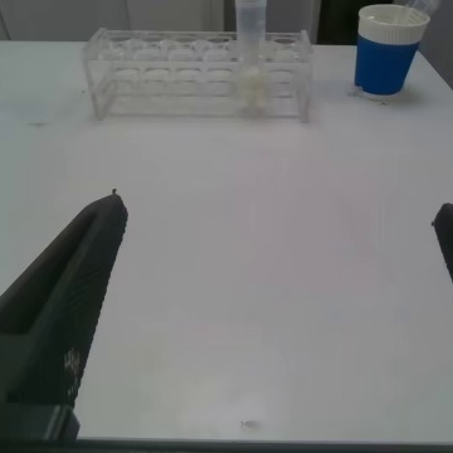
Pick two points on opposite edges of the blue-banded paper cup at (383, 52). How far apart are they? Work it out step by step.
Actual span: about 6.2 cm
Edge pixels: (358, 51), (414, 54)
Span in pixels = sqrt((414 - 358)^2 + (54 - 51)^2) = 56 px
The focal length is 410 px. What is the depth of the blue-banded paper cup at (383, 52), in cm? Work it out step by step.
Depth = focal length * actual span / span in pixels = 410 * 6.2 / 56 = 45.4 cm
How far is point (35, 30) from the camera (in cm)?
128.7
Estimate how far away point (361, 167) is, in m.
0.391
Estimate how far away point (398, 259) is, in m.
0.303
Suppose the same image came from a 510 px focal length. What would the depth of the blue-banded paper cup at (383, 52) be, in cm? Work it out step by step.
Depth = focal length * actual span / span in pixels = 510 * 6.2 / 56 = 56.5 cm
